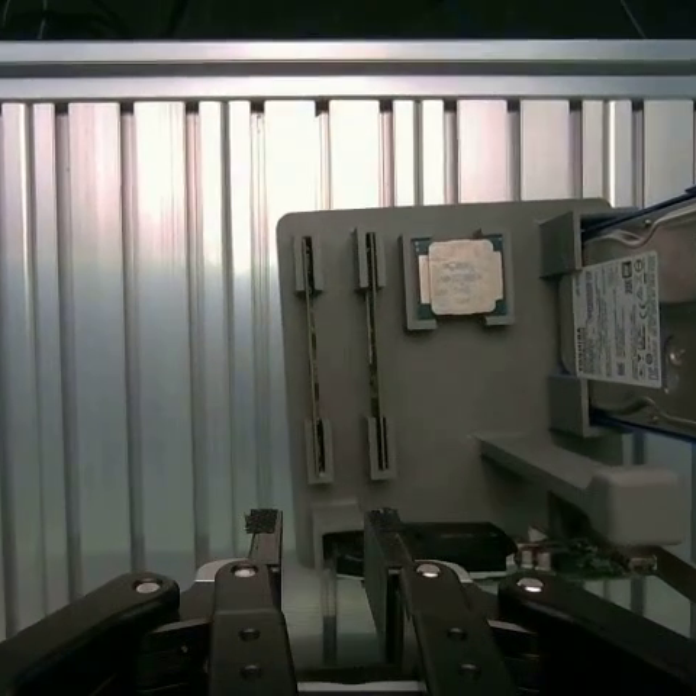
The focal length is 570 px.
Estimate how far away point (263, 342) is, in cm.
35.3
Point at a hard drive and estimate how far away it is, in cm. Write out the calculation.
Location: (667, 358)
Endpoints: (659, 209), (659, 429)
Span in pixels = 429 − 209 = 220 px
Physical span ≈ 10.1 cm
Distance from the camera = focal length × physical span ÷ span in pixels = 570 × 10.1 ÷ 220 = 26.2 cm
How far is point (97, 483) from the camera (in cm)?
35.2
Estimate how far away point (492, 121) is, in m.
0.354
